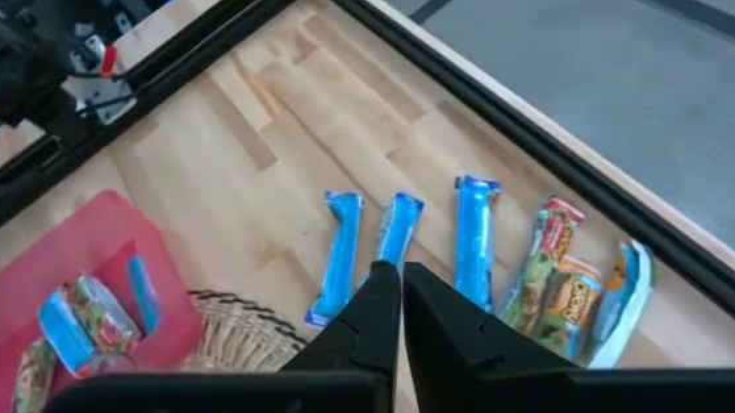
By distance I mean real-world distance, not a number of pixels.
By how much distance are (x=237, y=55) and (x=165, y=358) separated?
0.387 m

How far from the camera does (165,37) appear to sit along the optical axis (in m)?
0.619

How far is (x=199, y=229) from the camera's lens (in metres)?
0.460

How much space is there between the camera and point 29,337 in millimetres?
454

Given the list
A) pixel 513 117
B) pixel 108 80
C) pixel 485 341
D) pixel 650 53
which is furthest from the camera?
pixel 650 53

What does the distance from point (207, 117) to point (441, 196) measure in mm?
315

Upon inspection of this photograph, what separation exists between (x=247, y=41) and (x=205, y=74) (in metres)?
0.071

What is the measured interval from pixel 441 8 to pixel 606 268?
5.171 ft

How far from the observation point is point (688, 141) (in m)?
1.202

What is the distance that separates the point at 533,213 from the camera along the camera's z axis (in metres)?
0.371

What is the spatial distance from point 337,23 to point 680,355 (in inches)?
19.34

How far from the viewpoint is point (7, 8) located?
0.458 metres

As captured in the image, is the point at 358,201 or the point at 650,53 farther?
the point at 650,53

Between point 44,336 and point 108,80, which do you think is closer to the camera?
point 44,336

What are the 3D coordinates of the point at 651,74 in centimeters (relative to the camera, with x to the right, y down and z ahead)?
(88.2, -41.0, 132.3)

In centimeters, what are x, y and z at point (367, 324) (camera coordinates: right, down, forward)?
(0.0, 2.0, 7.1)

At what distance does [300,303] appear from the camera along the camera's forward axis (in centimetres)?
39.3

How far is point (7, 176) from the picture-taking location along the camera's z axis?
1.836 ft

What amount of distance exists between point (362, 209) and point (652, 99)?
1.269 metres

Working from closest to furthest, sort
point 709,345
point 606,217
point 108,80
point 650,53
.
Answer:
point 709,345, point 606,217, point 108,80, point 650,53

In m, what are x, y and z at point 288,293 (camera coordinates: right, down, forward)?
(-0.074, 0.082, 0.400)

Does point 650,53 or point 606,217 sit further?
point 650,53

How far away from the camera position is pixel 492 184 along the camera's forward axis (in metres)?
0.382
